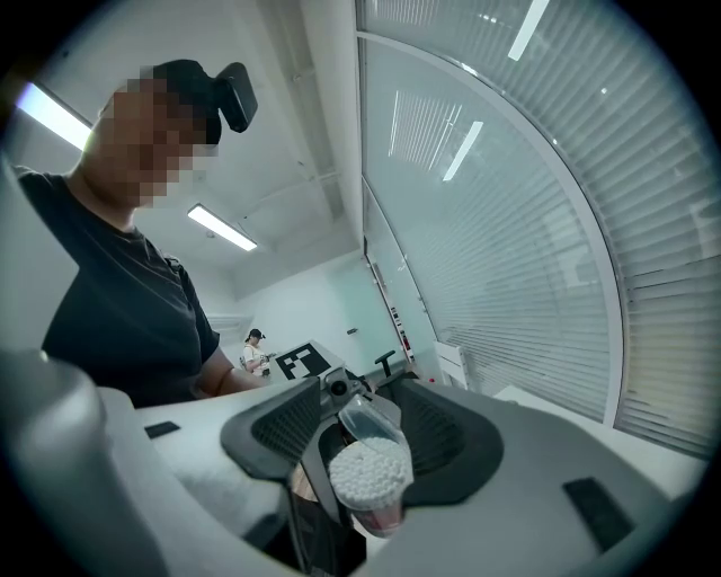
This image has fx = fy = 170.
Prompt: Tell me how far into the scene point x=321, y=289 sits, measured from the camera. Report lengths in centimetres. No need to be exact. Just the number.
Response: 329

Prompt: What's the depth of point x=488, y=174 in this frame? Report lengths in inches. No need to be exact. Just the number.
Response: 13

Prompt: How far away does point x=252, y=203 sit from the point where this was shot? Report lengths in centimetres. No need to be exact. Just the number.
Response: 220

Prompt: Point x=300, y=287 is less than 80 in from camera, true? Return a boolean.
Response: False

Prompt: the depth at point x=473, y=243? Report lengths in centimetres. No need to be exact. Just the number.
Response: 52

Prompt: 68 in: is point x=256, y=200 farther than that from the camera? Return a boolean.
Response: True

